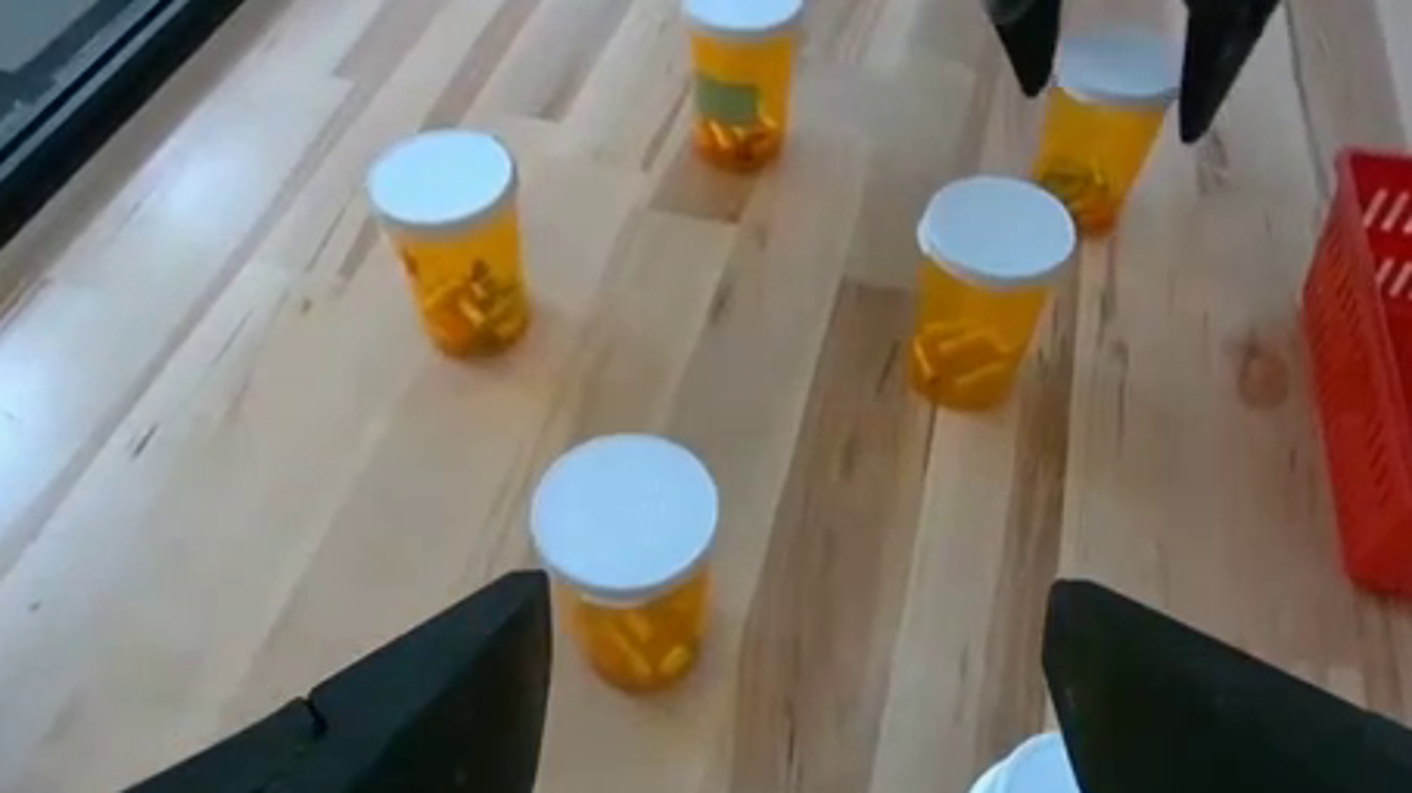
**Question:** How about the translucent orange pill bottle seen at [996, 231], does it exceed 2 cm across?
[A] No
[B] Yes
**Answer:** B

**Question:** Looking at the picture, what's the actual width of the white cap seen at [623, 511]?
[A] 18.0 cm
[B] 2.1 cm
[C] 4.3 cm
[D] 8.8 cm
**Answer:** C

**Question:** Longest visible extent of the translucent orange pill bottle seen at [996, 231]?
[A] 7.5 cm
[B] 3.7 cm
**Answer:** A

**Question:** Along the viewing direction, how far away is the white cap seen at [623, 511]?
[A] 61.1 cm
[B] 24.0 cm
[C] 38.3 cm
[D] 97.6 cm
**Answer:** B

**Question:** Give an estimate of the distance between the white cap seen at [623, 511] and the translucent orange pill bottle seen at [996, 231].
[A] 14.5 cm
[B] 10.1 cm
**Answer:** A

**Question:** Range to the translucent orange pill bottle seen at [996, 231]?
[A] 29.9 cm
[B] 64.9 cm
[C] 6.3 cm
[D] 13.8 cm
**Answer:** A

